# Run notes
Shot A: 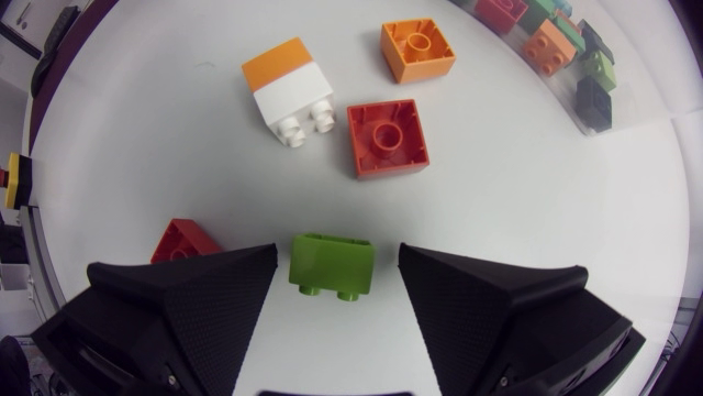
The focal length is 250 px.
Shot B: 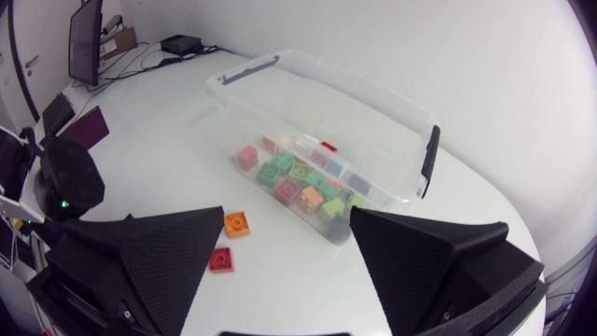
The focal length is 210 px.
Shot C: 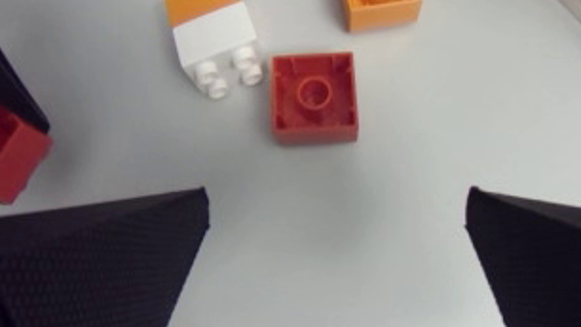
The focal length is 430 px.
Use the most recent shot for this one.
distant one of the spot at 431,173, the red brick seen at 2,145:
The spot at 431,173
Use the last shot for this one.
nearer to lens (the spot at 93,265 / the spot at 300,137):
The spot at 93,265
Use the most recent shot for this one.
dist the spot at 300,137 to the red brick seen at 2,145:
111 millimeters
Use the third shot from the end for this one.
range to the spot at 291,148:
129 millimeters
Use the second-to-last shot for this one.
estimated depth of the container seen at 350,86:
310 millimeters
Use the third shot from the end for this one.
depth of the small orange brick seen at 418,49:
113 millimeters
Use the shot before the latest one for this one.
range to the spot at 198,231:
76 millimeters
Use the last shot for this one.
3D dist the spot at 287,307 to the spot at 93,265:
113 millimeters
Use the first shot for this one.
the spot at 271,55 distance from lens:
104 millimeters
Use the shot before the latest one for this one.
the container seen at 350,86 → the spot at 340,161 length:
190 millimeters
